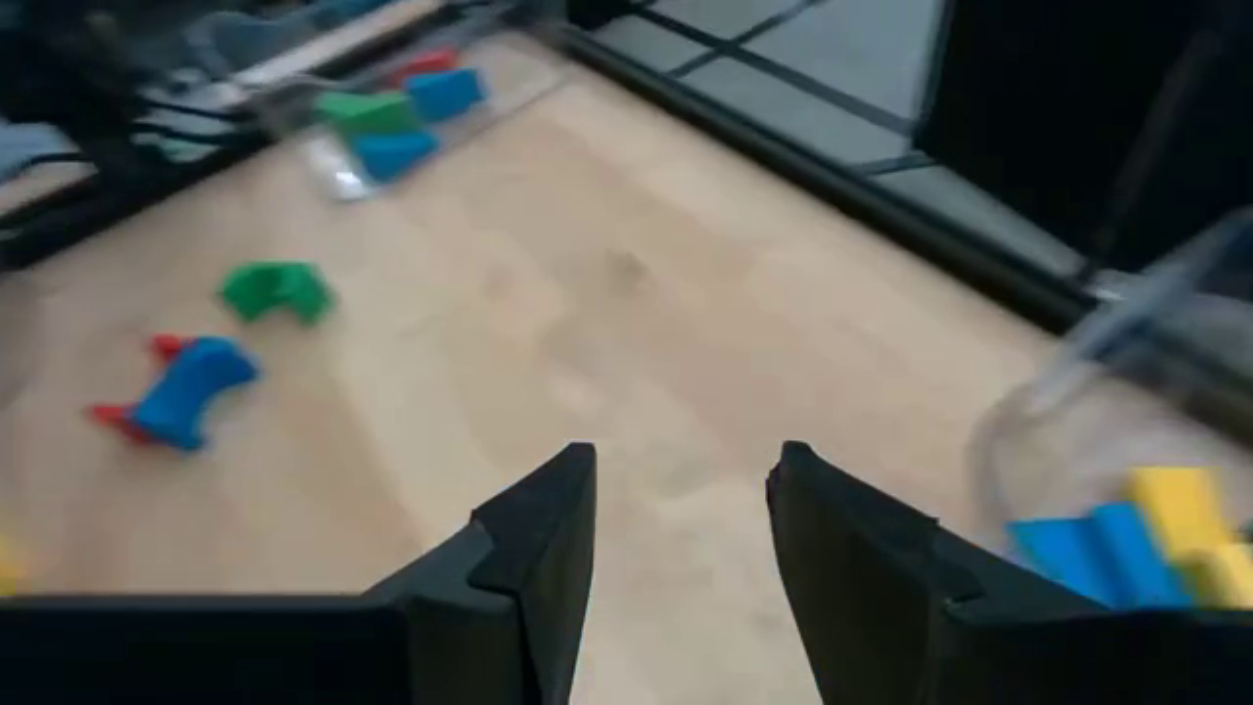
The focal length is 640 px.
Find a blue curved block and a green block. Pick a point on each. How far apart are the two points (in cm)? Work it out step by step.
Blue curved block: pixel (388, 153), depth ≈ 49.2 cm
Green block: pixel (380, 114), depth ≈ 49.9 cm
Difference across the image ≈ 3.5 cm
Depth difference = 49.9 − 49.2 = 0.7 cm
Distance = √(difference across the image² + depth difference²) = √(3.5² + 0.7²) = 3.6 cm
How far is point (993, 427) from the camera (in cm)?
28.5
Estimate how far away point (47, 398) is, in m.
0.414
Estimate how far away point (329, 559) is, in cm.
30.5
